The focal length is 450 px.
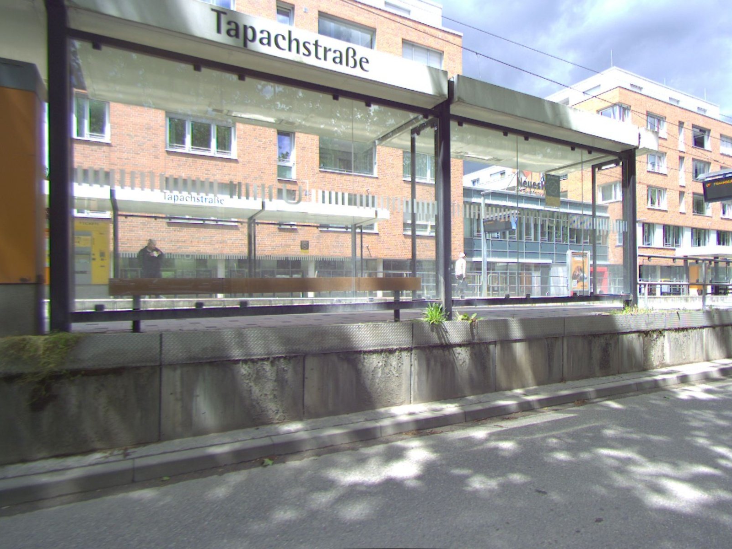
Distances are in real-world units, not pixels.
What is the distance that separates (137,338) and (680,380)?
7.01 metres

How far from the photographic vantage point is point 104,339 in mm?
3592

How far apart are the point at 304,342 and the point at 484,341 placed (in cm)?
222

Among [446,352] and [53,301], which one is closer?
[53,301]

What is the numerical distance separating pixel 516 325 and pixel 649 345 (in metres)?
2.93

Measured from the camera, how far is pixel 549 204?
5984mm

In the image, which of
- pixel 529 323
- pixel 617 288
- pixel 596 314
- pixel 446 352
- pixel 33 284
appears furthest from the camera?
pixel 617 288

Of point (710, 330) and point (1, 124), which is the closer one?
point (1, 124)

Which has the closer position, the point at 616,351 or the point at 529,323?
the point at 529,323

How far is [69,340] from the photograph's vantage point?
3500 mm

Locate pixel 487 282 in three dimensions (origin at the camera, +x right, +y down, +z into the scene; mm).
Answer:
(5207, 344, 18836)

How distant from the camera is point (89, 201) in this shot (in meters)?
3.67

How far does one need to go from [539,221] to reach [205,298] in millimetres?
4220

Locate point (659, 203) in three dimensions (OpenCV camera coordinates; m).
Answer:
(23.70, -5.51, 34.75)

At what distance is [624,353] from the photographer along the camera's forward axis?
6.51 meters

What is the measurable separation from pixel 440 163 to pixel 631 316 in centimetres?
398

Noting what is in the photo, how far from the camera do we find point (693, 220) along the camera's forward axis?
36.5 meters

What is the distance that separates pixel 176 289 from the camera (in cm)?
399

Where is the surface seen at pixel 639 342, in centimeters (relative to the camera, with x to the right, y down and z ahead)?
(426, 102, 673)

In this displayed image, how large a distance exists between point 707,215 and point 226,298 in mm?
46094

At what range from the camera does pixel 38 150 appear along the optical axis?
3.43 meters

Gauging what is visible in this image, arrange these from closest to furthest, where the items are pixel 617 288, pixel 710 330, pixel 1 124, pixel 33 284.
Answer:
pixel 1 124 → pixel 33 284 → pixel 617 288 → pixel 710 330

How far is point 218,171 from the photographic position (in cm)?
1972
